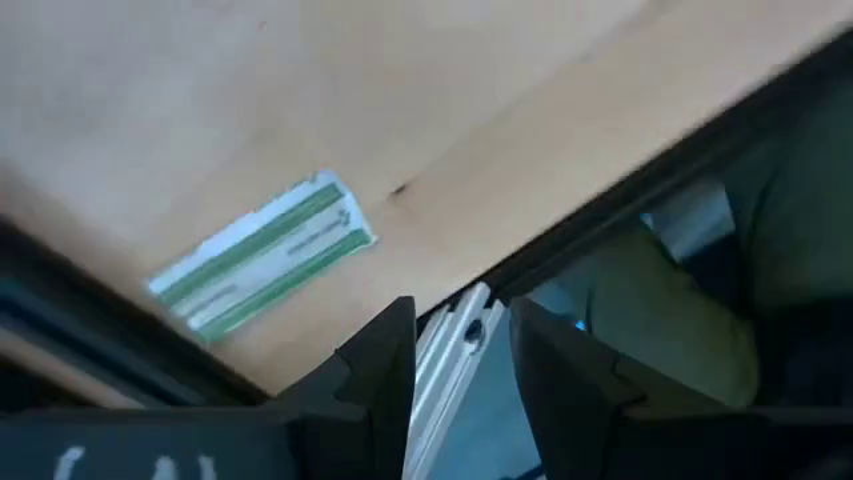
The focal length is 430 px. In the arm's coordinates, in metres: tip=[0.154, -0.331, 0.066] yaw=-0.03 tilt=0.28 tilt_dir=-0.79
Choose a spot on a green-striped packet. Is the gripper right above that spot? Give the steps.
Green-striped packet: at (288, 239)
Where the gripper would land: (421, 205)
Offset right in the image ≈ -0.052 m
Offset up in the image ≈ -0.012 m
Image right, in the arm's axes = (cos(yaw), sin(yaw)) = (cos(-0.03), sin(-0.03)) = (1.000, -0.030)
Image up, in the arm's axes = (-sin(yaw), cos(yaw)) = (0.030, 1.000)
Move = offset right · image right + offset up · image up = -0.052 · (1.000, -0.030) + (-0.012) · (0.030, 1.000) = (-0.052, -0.010) m
Target = tip + move = (0.154, -0.331) + (-0.052, -0.010) = (0.102, -0.341) m
Distance to move = √((-0.052)² + (-0.010)²) = 0.053 m
Lined up (within 0.02 m)? 0.053 ≥ 0.02, so no
